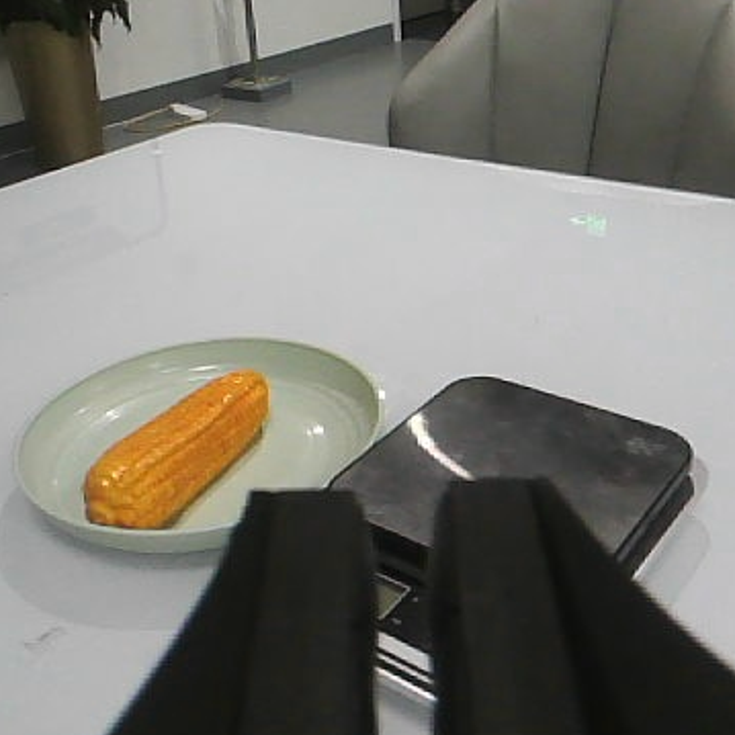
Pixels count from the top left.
So the gripper opens to 10 centimeters. Is the corn narrow enough for it? (yes/no) Yes.
Direction check: does moving the corn to the plate located at (x=324, y=418) mean going left or right in the image? Right.
